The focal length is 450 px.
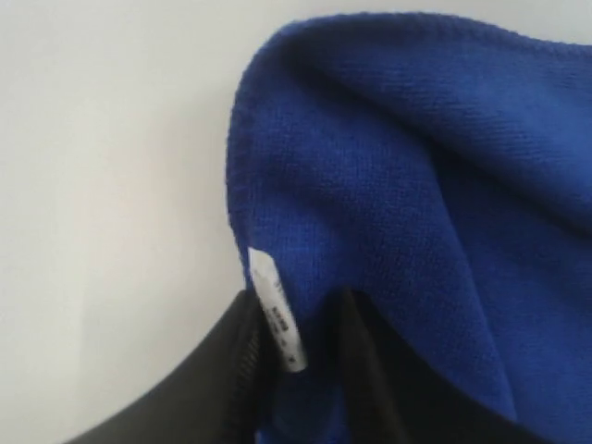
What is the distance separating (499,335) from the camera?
4.88 inches

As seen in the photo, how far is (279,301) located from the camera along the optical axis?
0.338 ft

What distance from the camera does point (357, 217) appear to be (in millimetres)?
116

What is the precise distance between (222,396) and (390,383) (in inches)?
1.06

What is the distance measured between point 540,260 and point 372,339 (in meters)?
0.067

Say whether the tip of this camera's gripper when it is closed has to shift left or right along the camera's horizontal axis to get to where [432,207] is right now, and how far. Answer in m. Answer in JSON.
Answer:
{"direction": "right", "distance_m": 0.034}

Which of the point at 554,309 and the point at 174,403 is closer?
the point at 174,403

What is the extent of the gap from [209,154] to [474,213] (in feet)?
0.249

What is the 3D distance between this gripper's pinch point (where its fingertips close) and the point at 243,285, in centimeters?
2.0

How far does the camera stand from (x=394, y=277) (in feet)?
0.380

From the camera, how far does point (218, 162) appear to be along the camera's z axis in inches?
5.08

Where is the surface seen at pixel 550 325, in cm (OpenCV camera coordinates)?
(7.1, 3.4, 12.7)

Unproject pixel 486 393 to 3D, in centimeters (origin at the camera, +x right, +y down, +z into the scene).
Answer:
(4.8, 4.8, 11.5)

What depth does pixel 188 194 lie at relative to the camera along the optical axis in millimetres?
128

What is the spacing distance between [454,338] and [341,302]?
31mm

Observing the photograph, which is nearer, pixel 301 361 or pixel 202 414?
pixel 202 414

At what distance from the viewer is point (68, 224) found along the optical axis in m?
0.125

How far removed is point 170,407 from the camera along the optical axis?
6.8cm

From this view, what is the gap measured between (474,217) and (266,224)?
0.195 ft

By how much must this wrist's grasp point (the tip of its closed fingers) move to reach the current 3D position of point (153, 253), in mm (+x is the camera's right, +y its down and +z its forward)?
(-41, -17, 7)

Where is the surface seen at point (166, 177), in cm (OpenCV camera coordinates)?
(-3.6, -0.7, 12.8)

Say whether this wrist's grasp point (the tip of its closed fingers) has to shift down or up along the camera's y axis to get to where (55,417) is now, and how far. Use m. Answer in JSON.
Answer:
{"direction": "down", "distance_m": 0.026}

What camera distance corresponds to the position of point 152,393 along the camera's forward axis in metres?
0.072

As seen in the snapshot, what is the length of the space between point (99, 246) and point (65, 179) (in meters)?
0.020
